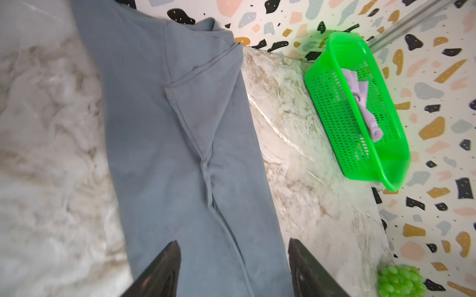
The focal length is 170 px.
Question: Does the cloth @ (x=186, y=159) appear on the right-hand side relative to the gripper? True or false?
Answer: false

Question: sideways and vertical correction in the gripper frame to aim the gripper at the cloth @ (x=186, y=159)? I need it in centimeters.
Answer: left: 6.9 centimetres / down: 2.8 centimetres

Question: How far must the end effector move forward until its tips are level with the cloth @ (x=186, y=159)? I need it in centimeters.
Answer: 15.5 centimetres

